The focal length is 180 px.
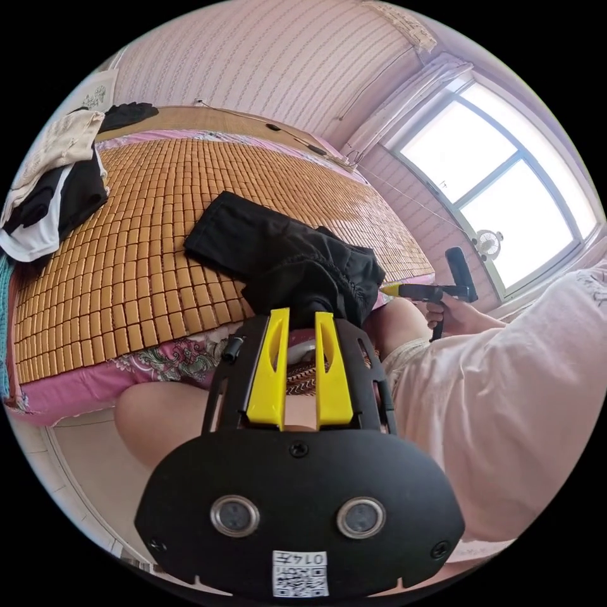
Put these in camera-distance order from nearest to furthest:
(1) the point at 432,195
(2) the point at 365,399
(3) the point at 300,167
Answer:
(2) the point at 365,399
(3) the point at 300,167
(1) the point at 432,195

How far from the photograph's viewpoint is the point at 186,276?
269 millimetres

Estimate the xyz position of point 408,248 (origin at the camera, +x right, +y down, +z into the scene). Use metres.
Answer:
(0.629, -0.376, 0.956)

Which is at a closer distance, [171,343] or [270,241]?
[171,343]

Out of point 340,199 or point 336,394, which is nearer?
point 336,394

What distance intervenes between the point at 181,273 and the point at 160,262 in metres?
0.05

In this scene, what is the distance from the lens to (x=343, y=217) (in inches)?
25.93

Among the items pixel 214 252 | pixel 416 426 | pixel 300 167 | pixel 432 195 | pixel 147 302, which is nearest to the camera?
pixel 416 426

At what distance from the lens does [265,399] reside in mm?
66

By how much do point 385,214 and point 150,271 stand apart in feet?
4.16

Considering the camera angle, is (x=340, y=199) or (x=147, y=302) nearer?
(x=147, y=302)

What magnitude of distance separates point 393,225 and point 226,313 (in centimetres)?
115.8

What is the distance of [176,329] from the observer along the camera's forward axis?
0.759ft

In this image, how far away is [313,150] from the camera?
3.354 ft

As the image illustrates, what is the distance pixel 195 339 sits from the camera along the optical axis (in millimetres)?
248

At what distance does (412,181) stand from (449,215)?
54.0cm

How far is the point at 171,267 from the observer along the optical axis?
260mm

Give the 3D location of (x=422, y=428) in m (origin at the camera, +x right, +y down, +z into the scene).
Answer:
(0.133, 0.136, 0.152)

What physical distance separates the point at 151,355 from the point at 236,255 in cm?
23.6

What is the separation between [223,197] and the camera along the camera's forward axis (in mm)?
358

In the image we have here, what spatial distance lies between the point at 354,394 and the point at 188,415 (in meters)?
0.26

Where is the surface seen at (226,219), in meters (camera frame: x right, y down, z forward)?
(-0.179, -0.201, 0.345)

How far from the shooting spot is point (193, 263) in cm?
28.5
